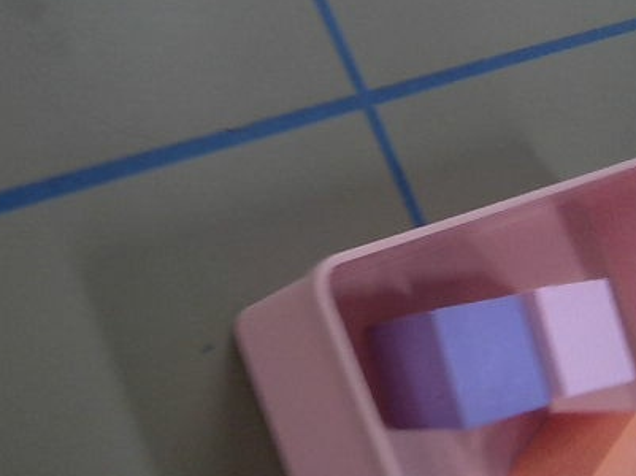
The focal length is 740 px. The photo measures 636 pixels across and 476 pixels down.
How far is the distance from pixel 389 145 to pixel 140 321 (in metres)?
0.197

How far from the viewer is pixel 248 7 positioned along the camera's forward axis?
1.421ft

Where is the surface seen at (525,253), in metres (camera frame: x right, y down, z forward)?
(0.137, 0.010, 0.494)

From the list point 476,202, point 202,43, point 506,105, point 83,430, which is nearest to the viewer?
point 83,430

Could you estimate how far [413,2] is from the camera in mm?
505

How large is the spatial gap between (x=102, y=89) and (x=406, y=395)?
0.227 m

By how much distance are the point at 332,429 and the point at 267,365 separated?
1.98 inches

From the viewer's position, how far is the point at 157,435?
13.67 inches

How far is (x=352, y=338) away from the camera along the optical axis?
409 millimetres

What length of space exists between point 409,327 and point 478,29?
251 mm

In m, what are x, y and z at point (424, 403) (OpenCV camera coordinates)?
(0.055, 0.087, 0.389)

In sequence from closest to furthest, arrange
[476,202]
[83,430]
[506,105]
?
[83,430]
[476,202]
[506,105]

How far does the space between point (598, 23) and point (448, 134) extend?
0.211 metres

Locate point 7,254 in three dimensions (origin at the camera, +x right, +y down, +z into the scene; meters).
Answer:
(-0.143, 0.008, 0.331)

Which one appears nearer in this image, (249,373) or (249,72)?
(249,373)

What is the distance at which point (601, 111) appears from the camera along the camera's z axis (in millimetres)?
582

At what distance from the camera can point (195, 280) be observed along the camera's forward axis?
37.6cm

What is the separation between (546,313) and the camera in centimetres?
40.4

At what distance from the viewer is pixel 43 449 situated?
32.0cm

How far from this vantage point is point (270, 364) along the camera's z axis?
360 millimetres

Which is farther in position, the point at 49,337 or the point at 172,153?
the point at 172,153

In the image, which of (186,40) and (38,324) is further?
(186,40)
